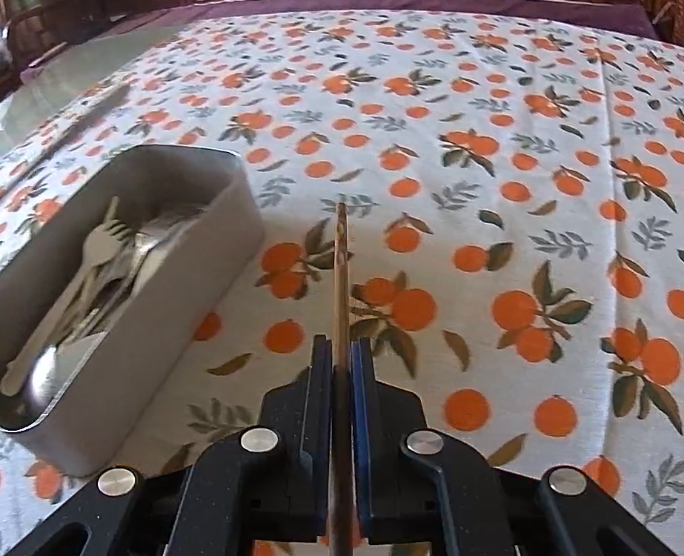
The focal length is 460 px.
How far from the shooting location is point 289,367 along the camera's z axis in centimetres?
22.7

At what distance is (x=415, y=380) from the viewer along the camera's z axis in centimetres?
21.1

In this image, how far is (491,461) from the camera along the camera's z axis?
7.00 inches

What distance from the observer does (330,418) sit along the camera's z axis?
0.091 metres

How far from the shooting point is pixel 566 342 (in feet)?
0.688

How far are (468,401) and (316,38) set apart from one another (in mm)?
523

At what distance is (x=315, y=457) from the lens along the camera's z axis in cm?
8.0

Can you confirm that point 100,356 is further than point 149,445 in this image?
No

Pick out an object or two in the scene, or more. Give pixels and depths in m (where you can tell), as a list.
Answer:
- brown wooden chopstick [340, 303]
- grey rectangular tray [203, 281]: 0.244 m
- white tablecloth [603, 199]: 0.272 m

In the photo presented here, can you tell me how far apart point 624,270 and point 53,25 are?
2032mm

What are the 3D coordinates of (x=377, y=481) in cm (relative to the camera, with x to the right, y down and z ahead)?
(0.6, 3.6, 7.5)

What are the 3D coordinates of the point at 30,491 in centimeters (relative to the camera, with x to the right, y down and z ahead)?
(-16.8, 12.1, 18.6)

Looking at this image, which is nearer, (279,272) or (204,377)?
(204,377)

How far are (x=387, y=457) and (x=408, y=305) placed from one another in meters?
0.165

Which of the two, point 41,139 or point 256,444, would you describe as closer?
point 256,444

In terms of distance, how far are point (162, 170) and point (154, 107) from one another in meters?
0.228

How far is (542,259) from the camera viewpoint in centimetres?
24.8

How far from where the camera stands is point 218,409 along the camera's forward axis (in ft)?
0.704
